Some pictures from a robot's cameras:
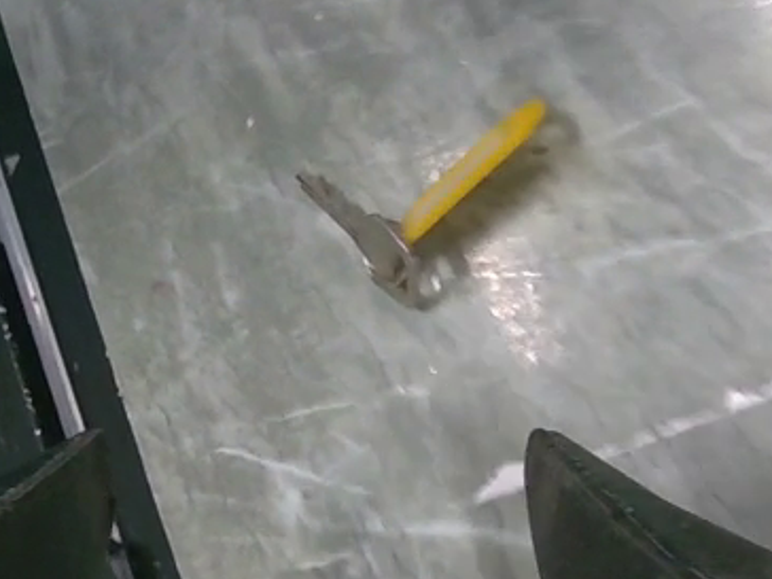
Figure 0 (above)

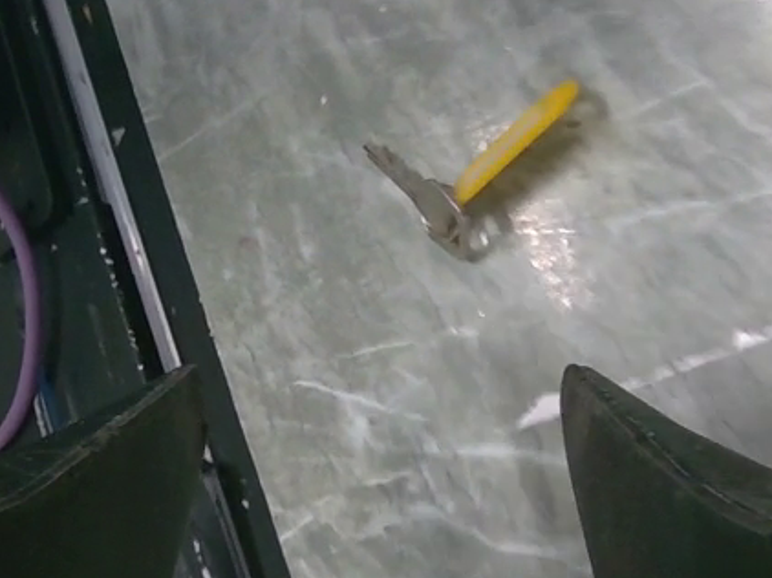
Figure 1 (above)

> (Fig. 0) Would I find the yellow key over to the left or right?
Right
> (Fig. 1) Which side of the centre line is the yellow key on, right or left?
Right
